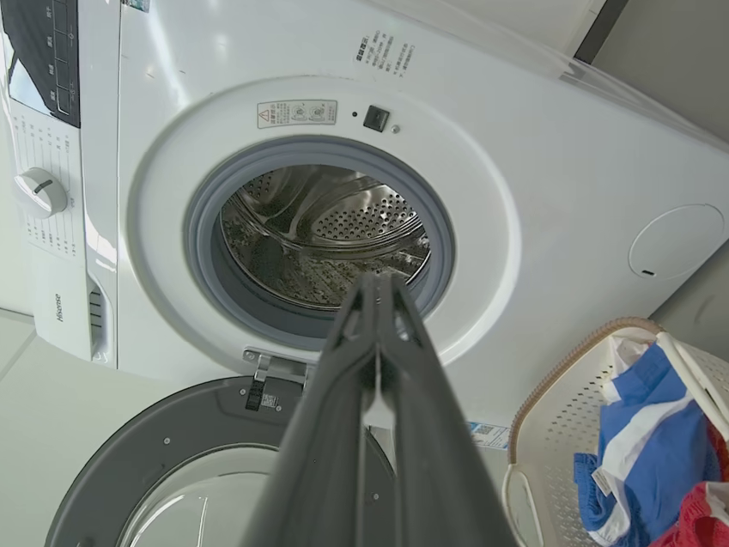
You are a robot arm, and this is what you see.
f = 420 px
Which is the far one, the spot at pixel <556, 200> or the spot at pixel <130, 352>? Answer: spot at pixel <130, 352>
Which one's further back, the spot at pixel <146, 59> or the spot at pixel <573, 190>? Answer: spot at pixel <573, 190>
How far does the camera sit from the spot at pixel <136, 36>, in cm? Leave out the unit. Answer: 36.3
Report the depth value at the spot at pixel <634, 148>. [cm] Leave out the unit. Answer: 42.0
How far from the camera would you say the spot at pixel <359, 45> is, in cm? Leave out the unit. Answer: 36.2
What's the as-the-crow-flies distance from the spot at pixel <136, 36> to the spot at pixel <130, 352>, in cm? Leave out the unit. Answer: 44.4
Length of the straight line joining the spot at pixel <634, 148> and the spot at pixel <359, 45>, in cm? Leave out the unit. Answer: 29.4
how far is the spot at pixel <573, 190> from the spot at pixel <556, 200> in real life
[cm] Leave out the unit. Answer: 1.9
